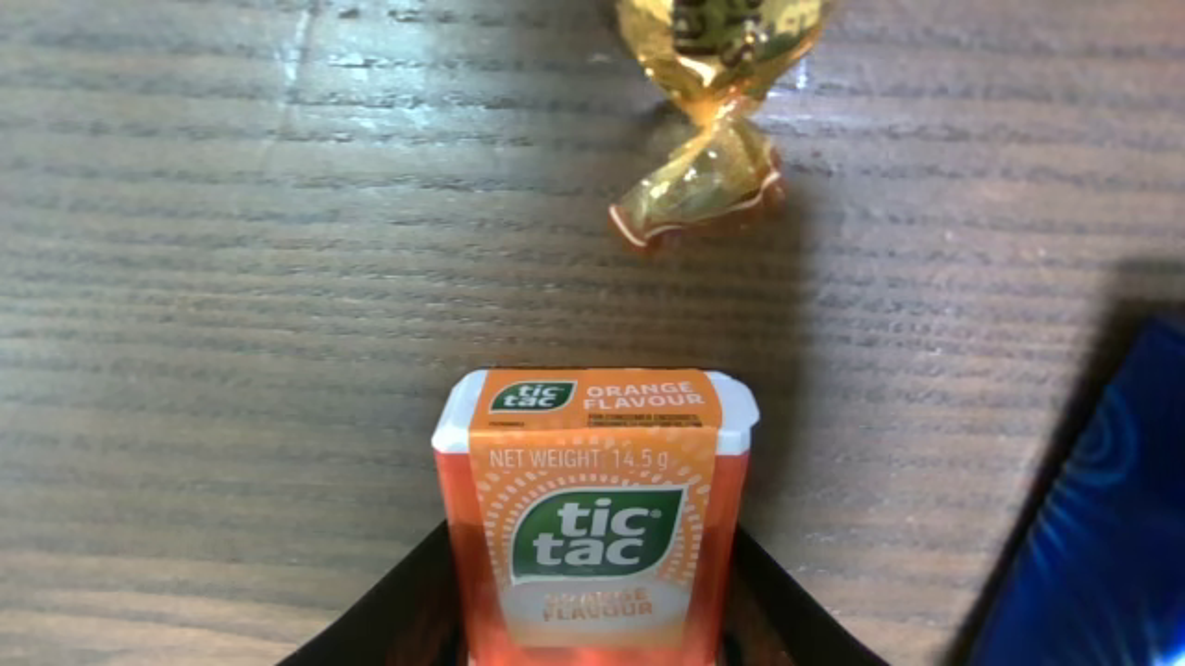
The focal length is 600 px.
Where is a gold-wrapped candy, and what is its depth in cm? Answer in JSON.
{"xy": [713, 111], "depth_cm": 7.0}
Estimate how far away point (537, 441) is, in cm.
7.2
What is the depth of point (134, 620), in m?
0.106
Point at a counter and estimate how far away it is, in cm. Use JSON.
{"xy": [221, 278], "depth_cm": 7.8}
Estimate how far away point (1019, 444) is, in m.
0.090
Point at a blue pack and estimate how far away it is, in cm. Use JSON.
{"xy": [1093, 528], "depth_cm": 8.6}
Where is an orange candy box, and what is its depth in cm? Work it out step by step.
Position in the image: (593, 485)
Opposite edges: (449, 517), (735, 517)
Span in pixels = 735 − 449 = 286 px
Physical span ≈ 3.7 cm
Distance = focal length × physical span ÷ span in pixels = 600 × 3.7 ÷ 286 = 7.8 cm
